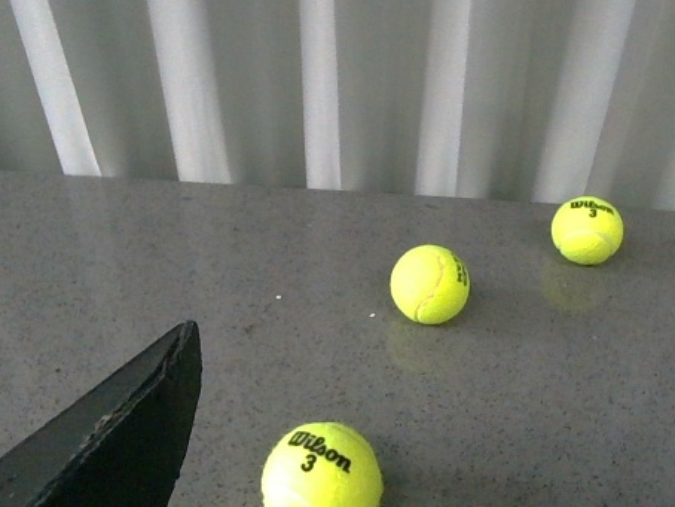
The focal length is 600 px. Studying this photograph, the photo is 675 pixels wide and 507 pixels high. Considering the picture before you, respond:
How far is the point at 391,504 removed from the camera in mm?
372

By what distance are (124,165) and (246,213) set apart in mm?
188

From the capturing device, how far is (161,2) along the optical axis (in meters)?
0.60

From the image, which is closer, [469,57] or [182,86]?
[469,57]

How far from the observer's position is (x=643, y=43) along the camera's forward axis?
0.58m

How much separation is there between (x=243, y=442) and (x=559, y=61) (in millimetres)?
486

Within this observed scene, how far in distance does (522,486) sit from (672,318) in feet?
0.82

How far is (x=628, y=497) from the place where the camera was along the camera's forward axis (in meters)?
0.37

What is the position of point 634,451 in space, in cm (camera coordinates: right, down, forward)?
(20.6, 13.7, 40.1)

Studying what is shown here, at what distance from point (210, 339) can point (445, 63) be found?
14.26 inches

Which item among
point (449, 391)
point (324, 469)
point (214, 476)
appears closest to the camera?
point (324, 469)

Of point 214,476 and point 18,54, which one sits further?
point 18,54

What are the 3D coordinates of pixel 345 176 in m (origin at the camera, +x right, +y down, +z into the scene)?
(0.011, -0.092, 0.699)

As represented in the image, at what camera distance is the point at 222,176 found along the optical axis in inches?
28.45

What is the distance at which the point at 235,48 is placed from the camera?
636 mm

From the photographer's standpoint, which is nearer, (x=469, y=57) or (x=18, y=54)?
(x=469, y=57)

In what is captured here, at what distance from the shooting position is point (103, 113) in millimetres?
692

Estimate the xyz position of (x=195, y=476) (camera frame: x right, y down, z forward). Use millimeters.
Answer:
(-89, 141, 391)

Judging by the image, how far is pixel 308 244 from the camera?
616 millimetres

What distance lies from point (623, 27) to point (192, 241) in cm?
48.6

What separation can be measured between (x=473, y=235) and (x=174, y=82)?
0.36 meters

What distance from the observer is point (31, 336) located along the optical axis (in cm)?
49.9

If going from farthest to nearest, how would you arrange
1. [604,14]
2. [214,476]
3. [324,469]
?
1. [604,14]
2. [214,476]
3. [324,469]
